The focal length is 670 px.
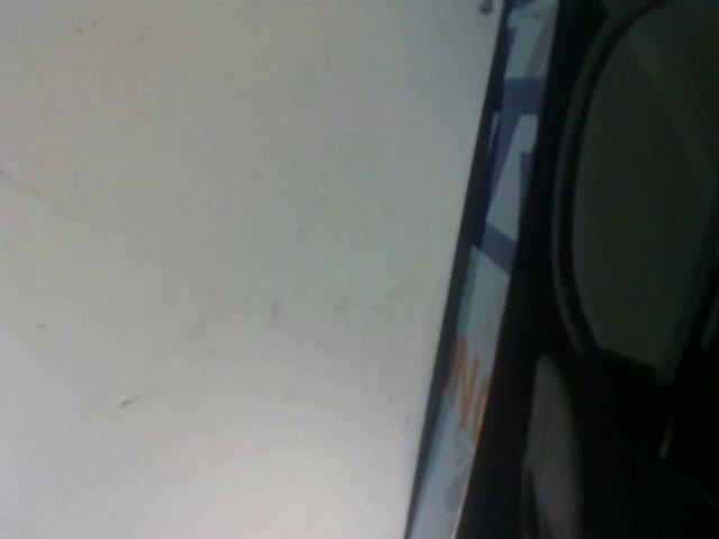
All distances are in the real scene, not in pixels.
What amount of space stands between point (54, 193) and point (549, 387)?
124 millimetres

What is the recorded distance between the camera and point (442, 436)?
0.586 ft

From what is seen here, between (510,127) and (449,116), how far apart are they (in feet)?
0.08

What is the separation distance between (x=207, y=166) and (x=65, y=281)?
46 millimetres

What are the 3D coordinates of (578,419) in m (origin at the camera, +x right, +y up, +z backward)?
(0.032, -0.020, -0.094)

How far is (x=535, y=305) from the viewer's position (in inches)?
5.55

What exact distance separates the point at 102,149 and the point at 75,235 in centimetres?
2.2

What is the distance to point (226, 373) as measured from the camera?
0.18 meters

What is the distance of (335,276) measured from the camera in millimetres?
176

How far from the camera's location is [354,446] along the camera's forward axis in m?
0.19

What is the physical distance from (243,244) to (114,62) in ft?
0.17

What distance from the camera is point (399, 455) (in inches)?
7.43

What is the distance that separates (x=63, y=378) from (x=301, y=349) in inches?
2.41

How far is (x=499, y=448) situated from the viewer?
0.480 ft

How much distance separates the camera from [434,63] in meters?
0.17

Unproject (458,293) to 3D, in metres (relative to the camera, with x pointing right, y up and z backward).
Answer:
(0.029, -0.004, -0.178)

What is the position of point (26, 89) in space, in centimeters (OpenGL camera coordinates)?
(-7.6, 4.4, -16.0)

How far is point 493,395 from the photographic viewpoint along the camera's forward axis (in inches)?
5.75
